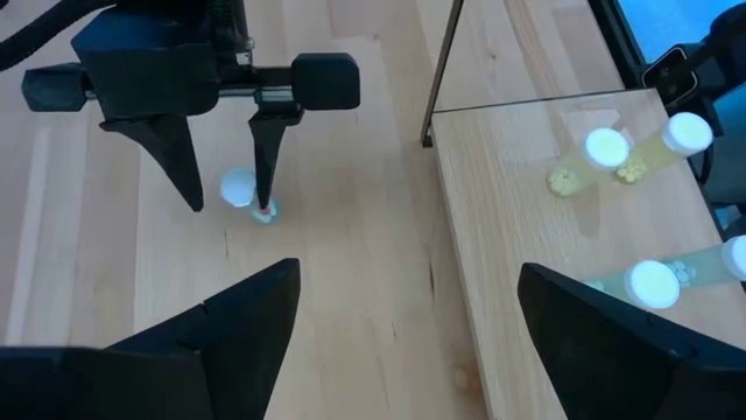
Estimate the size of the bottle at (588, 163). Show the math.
Actual size ≈ 6.3 cm
Edge pixels: (556, 194), (621, 134)
Apparent size = sqrt((621 - 556)^2 + (194 - 134)^2) = 88 px
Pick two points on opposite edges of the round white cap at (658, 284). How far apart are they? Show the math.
Actual size ≈ 2.8 cm
Edge pixels: (625, 284), (678, 284)
Apparent size = 678 - 625 = 53 px
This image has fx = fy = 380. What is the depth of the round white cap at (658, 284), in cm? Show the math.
Depth = focal length * actual size / apparent size = 380 * 2.8 / 53 = 20.1 cm
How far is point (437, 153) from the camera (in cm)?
29.8
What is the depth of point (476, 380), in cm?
28.8
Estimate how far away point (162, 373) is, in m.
0.048
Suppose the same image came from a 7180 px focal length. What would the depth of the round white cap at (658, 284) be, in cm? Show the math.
Depth = focal length * actual size / apparent size = 7180 * 2.8 / 53 = 379.3 cm
